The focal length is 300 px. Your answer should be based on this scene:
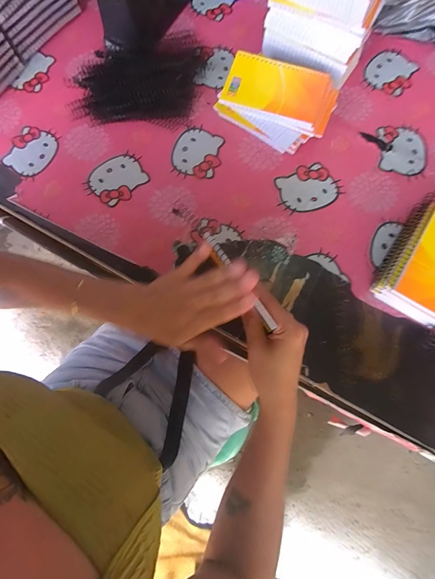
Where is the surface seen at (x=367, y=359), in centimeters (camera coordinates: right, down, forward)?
(19.1, 8.9, 37.6)

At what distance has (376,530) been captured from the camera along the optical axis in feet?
3.581

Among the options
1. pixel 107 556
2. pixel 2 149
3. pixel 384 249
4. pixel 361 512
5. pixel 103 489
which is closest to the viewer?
pixel 107 556

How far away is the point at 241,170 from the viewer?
44.4 cm

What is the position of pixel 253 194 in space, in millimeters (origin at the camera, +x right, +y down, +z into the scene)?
(53, -137, 434)

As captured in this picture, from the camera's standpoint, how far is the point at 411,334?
37.8 cm

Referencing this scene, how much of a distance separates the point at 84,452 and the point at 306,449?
1118 mm

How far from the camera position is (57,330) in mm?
1305

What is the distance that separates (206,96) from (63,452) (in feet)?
1.673

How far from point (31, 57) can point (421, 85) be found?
63.1 cm

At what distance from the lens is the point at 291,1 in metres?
0.396

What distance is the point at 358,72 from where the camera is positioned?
1.581ft

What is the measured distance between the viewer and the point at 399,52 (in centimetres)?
48.7

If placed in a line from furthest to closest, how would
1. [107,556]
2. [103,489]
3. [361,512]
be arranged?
[361,512] > [103,489] > [107,556]

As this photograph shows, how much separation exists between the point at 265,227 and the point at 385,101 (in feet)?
0.946

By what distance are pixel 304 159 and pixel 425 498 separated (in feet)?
4.360

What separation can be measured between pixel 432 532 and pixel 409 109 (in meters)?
1.438

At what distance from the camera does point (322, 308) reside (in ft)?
1.298

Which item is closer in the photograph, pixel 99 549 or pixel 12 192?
pixel 99 549

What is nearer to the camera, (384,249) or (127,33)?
(384,249)

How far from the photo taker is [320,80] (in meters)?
0.412

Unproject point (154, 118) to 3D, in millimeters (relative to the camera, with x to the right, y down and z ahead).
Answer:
(-96, -263, 463)

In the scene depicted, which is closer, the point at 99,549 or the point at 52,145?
the point at 99,549
